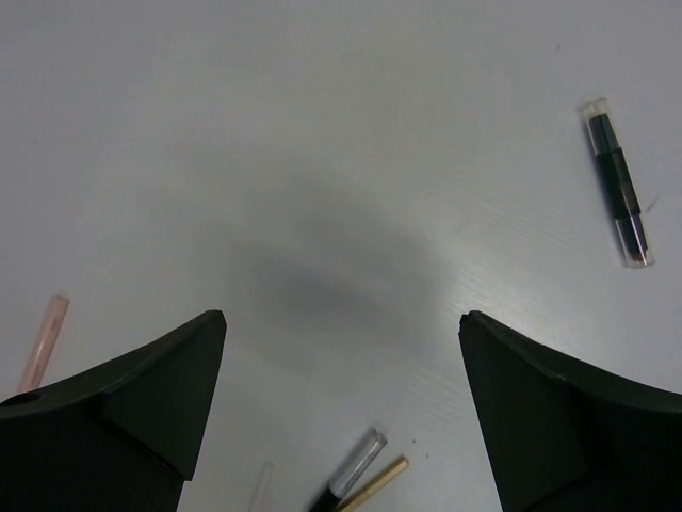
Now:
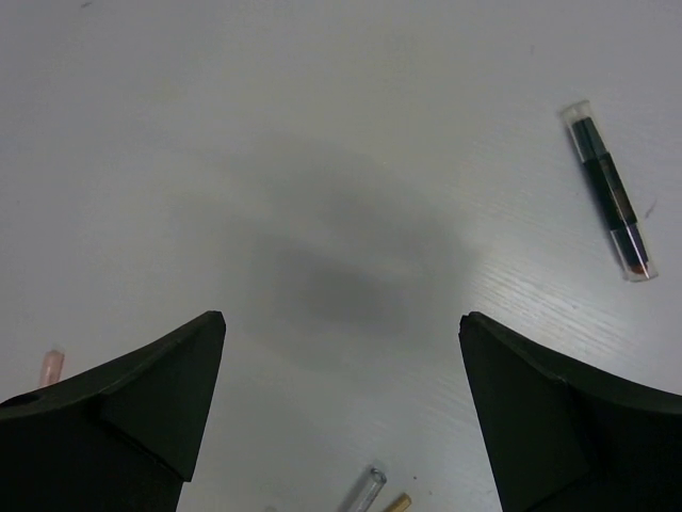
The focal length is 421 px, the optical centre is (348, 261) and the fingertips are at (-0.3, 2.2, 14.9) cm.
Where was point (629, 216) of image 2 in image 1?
[634, 206]
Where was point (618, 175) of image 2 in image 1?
[627, 169]
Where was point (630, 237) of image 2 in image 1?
[633, 226]
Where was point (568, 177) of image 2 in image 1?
[580, 171]
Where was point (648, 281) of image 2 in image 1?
[646, 267]
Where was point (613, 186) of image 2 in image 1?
[622, 178]
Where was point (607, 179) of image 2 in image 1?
[618, 171]
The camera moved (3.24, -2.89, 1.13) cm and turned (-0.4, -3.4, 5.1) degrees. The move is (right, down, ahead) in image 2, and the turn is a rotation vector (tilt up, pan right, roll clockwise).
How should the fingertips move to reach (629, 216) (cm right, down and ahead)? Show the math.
Same point in image 1: (634, 206)
Lens distortion: small
Without the rotation = (634, 206) rotated by (0.4, 3.4, -5.1) degrees = (666, 173)
Disparity in y = 173 - 216 = -43 px
Pixels from centre = 173 - 261 = -88 px
Depth = (focal length · move down - pixels from centre · move ahead) / disparity = (421 · (-2.89) - (-88) · 1.13) / (-43) = (-1216.69 - (-99.44)) / (-43) = -1117.25 / (-43) = 26.0 cm
Right of the camera ≈ 17.6 cm
Down from the camera ≈ -2.8 cm
Offset = (right, down, depth) - fingertips = (17.6, -2.8, 26.0) - (-0.3, 2.2, 14.9) = (17.9, -5.0, 11.1) cm
Between the fingers? no
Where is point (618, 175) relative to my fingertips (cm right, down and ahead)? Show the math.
Same point in image 1: (627, 169)
Lens distortion: small
Without the rotation = (627, 169) rotated by (0.4, 3.4, -5.1) degrees = (655, 135)
Disparity in y = 135 - 175 = -40 px
Pixels from centre = 135 - 261 = -126 px
Depth = (focal length · move down - pixels from centre · move ahead) / disparity = (421 · (-2.89) - (-126) · 1.13) / (-40) = (-1216.69 - (-142.38)) / (-40) = -1074.31 / (-40) = 26.9 cm
Right of the camera ≈ 17.5 cm
Down from the camera ≈ -5.6 cm
Offset = (right, down, depth) - fingertips = (17.5, -5.6, 26.9) - (-0.3, 2.2, 14.9) = (17.8, -7.8, 12.0) cm
Between the fingers? no
